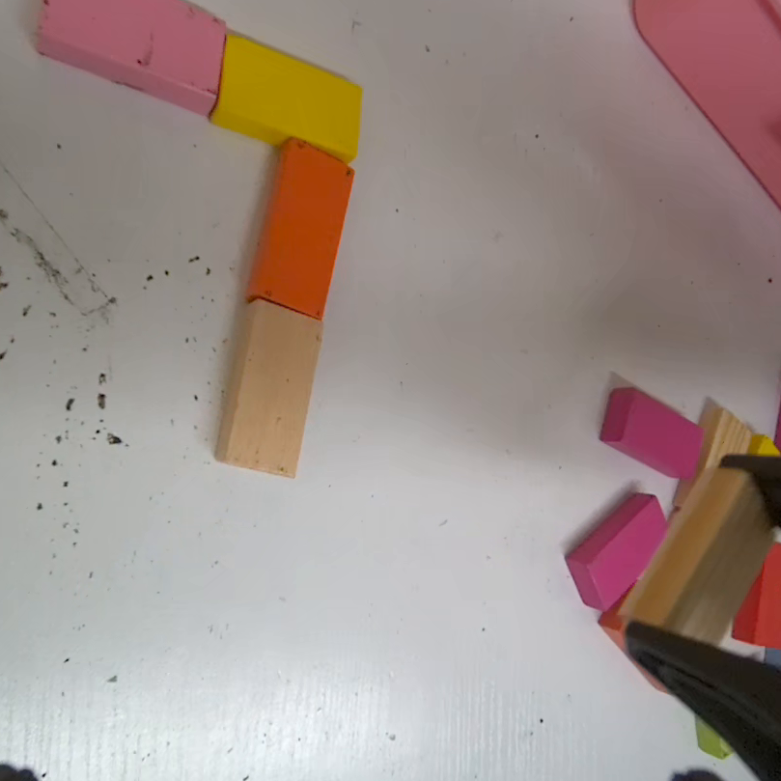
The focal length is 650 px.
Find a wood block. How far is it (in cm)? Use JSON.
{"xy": [277, 347], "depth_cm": 24.5}
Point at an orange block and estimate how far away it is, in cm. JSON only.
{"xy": [303, 230], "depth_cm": 25.0}
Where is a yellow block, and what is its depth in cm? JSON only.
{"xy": [284, 101], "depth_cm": 24.7}
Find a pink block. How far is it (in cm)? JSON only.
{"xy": [117, 29], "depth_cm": 21.9}
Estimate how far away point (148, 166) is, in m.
0.238
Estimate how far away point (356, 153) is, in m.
0.260
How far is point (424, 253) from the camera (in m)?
0.291
